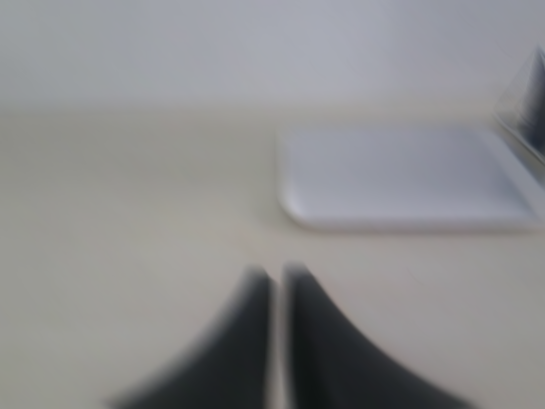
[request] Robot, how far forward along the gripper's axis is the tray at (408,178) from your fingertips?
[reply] ~37.7 cm
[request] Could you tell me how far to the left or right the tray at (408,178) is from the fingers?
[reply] 13.8 cm right
